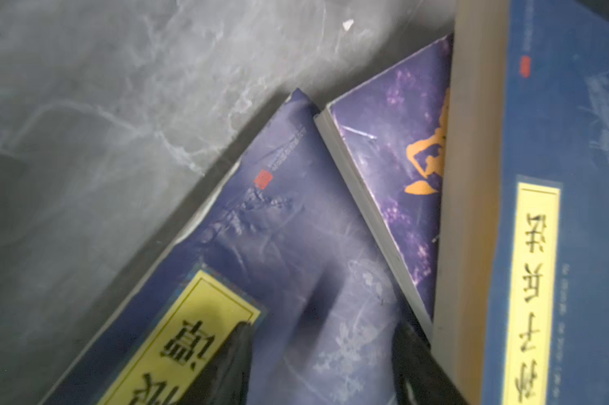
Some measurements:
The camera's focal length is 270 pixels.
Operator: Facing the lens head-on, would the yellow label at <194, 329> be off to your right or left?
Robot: right
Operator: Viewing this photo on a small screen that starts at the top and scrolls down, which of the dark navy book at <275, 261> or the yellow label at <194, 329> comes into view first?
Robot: the dark navy book
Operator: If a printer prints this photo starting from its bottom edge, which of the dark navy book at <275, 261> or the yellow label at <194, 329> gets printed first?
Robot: the yellow label
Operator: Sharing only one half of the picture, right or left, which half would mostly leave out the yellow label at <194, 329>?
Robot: right
